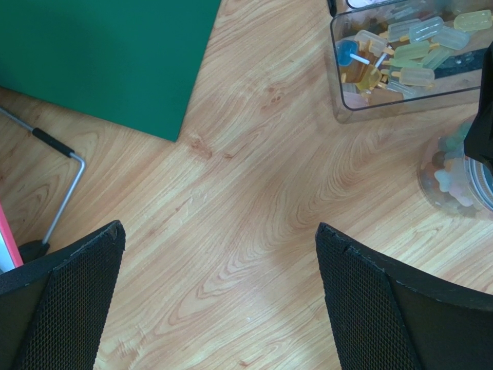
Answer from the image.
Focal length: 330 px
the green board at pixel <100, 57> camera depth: 34.5 centimeters.
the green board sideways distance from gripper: Left: 12.6 centimeters.
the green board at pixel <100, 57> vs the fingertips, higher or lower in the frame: Higher.
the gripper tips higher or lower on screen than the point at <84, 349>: Higher.
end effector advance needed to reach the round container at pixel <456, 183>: 8.4 centimeters.
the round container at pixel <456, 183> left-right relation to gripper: Right.
